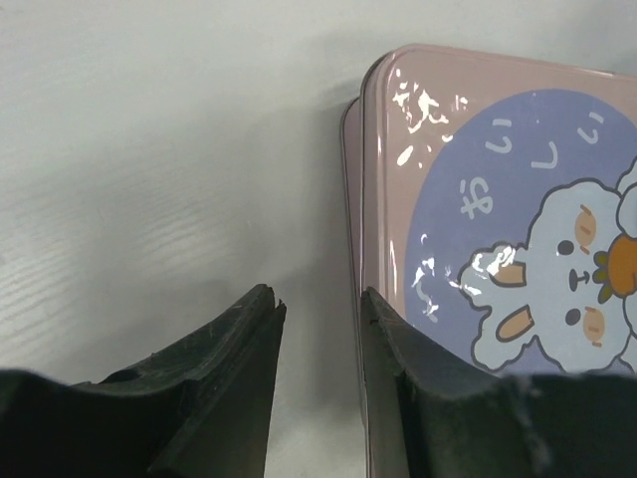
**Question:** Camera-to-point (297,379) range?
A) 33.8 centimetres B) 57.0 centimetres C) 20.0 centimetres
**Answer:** C)

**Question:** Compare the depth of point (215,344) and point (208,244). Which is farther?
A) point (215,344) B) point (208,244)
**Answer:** B)

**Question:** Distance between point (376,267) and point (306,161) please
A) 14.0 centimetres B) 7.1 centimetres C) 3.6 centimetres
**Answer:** B)

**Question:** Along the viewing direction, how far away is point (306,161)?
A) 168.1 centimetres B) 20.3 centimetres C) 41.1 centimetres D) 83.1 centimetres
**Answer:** B)

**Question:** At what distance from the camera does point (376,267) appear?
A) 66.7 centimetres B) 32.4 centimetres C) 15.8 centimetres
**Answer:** C)

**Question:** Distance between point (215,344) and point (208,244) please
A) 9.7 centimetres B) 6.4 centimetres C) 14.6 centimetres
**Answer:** A)

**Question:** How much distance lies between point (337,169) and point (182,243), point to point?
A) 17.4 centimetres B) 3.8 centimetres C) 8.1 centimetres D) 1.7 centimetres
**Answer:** C)

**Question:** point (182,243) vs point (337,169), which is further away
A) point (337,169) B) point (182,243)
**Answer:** A)

